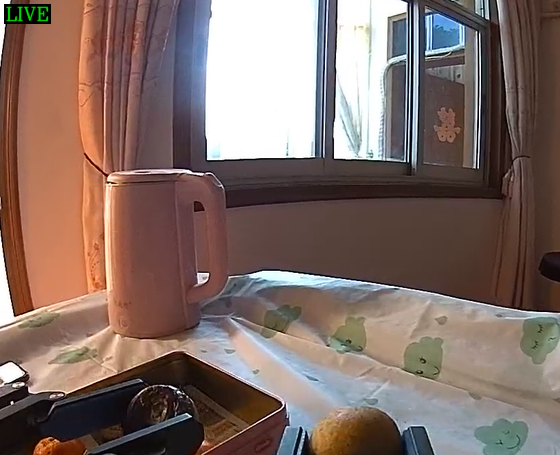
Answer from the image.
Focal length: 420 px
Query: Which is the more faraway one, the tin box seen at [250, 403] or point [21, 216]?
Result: point [21, 216]
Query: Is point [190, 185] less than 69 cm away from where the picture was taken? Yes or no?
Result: Yes.
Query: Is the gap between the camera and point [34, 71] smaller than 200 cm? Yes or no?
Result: Yes.
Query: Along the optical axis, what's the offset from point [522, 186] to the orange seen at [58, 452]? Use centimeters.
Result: -181.4
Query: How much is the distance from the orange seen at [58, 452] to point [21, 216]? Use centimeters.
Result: 101.0
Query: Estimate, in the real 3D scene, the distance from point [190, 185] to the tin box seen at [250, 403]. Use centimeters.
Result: 29.7
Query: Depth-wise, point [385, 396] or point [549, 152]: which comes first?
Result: point [385, 396]
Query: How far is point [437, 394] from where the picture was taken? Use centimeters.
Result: 35.0
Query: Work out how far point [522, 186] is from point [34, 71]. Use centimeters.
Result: 227.1
